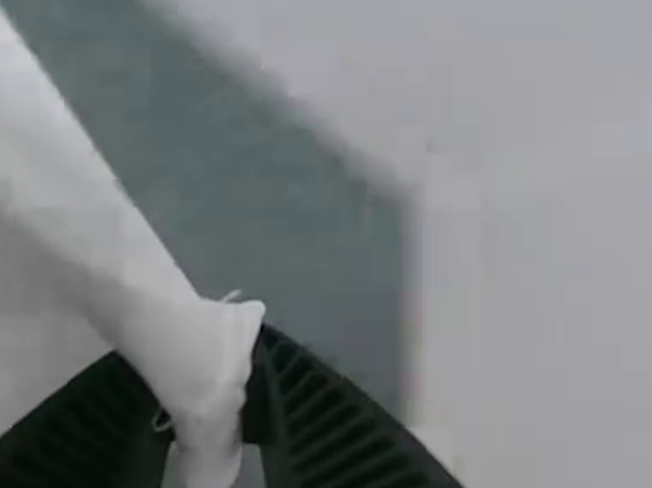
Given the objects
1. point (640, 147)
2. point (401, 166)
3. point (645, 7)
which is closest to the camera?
point (645, 7)

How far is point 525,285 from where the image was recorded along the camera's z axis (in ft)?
2.314

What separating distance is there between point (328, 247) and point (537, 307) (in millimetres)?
190

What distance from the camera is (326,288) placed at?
63.3 centimetres

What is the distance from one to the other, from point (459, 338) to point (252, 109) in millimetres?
283

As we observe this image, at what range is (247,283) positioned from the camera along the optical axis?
0.559 metres

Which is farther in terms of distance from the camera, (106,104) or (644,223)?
(644,223)

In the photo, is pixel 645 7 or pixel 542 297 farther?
pixel 542 297

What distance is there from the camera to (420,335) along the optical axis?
725 mm

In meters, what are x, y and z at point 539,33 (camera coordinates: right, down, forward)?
(0.167, -0.165, 0.615)

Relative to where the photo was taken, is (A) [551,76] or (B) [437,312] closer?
(A) [551,76]

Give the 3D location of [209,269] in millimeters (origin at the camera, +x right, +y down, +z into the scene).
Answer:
(-80, 18, 533)

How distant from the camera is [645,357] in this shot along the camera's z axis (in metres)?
0.614

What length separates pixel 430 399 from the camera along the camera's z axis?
27.84 inches

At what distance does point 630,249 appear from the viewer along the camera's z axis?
0.653m

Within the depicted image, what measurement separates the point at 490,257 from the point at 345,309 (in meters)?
0.172

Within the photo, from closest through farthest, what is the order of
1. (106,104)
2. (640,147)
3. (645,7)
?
(106,104)
(645,7)
(640,147)

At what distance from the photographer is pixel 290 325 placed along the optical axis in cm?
58.2

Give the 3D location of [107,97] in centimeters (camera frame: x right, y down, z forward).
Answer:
(-14.7, -9.9, 51.3)

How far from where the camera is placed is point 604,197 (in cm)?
68.4

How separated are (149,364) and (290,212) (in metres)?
0.515

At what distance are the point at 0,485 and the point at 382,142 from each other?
2.147ft

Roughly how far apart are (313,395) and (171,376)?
0.069 ft
